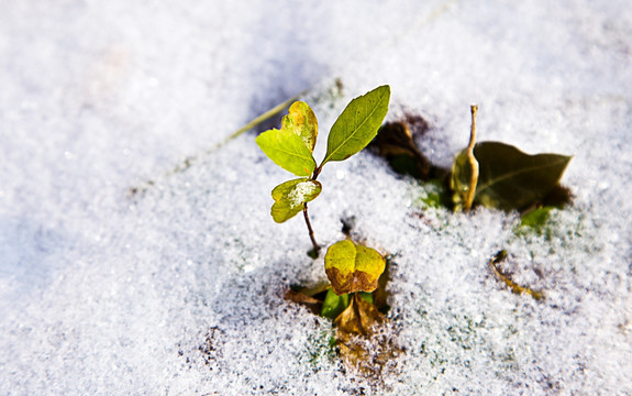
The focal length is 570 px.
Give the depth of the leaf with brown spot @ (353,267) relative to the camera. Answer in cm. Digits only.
20.2

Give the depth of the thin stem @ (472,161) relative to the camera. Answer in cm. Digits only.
22.4

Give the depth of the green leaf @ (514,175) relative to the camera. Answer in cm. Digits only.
23.3

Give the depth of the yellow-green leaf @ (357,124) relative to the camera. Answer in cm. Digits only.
18.6

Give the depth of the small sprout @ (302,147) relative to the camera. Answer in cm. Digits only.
18.7

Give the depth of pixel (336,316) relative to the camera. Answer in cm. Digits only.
21.5

